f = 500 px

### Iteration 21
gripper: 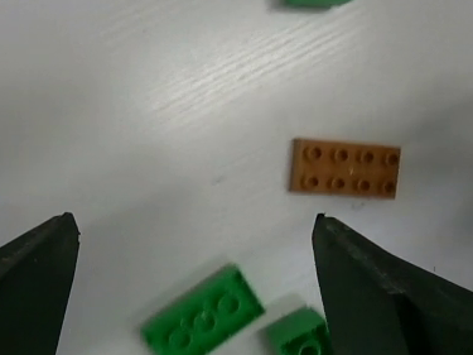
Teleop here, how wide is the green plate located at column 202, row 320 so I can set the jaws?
3.5 centimeters
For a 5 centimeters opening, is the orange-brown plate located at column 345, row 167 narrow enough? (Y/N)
Y
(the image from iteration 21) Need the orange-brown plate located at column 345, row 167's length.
6.6 centimeters

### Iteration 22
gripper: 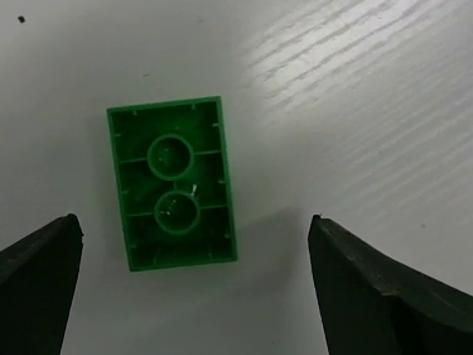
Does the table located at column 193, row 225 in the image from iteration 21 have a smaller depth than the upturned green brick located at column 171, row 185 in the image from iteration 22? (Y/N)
N
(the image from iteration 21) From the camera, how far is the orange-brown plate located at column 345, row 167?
27.9 centimeters
